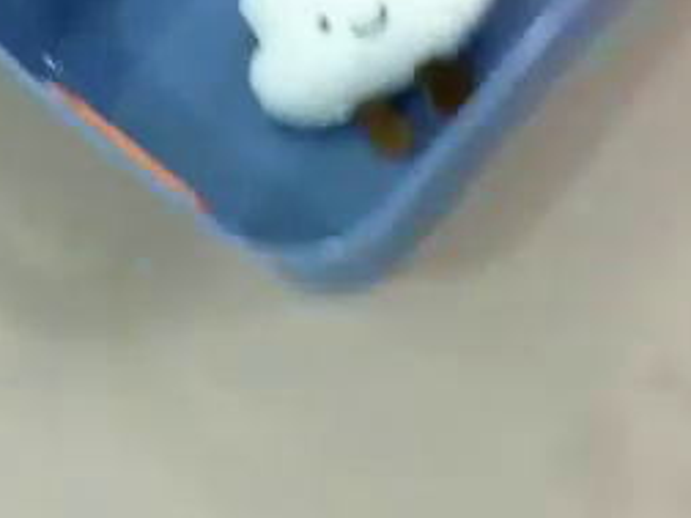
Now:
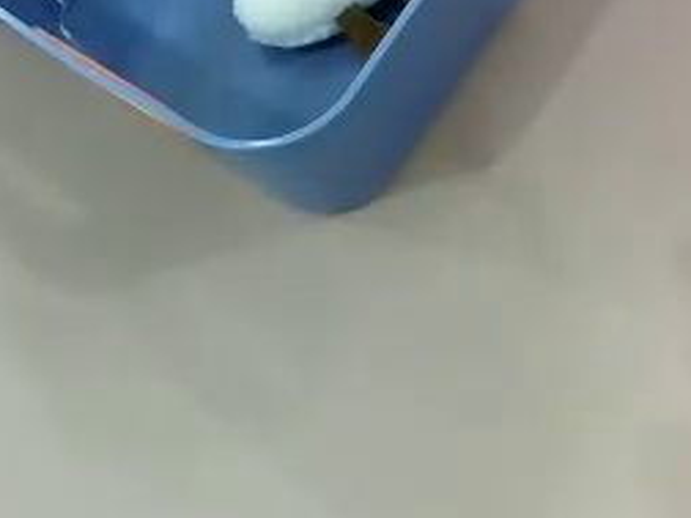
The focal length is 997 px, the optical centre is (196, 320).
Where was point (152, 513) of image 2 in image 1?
out of view
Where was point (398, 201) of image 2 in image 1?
[397, 294]
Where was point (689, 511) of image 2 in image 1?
out of view
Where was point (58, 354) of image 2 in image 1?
[37, 409]
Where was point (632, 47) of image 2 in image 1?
[641, 164]
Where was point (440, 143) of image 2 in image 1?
[443, 240]
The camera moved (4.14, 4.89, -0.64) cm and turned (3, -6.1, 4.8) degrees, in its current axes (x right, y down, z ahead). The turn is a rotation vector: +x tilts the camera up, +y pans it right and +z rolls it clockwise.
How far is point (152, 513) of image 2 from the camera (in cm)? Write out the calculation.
In image 1: out of view, so can't triangulate
Depth by eye ≈ 40.0 cm
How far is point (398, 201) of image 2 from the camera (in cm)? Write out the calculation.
In image 1: (397, 294)
Lens distortion: small
With the camera's turn undone = (397, 294) rotated by (-3, 6.1, -4.8) degrees = (509, 324)
Shift in y = 324 - 201 = 123 px
Pixels from centre = 324 - 320 = 4 px
Depth = (focal length · move down - pixels from centre · move ahead) / shift = (997 · 4.89 - 4 · (-0.64)) / 123 = (4875.33 - (-2.56)) / 123 = 4877.89 / 123 = 39.7 cm
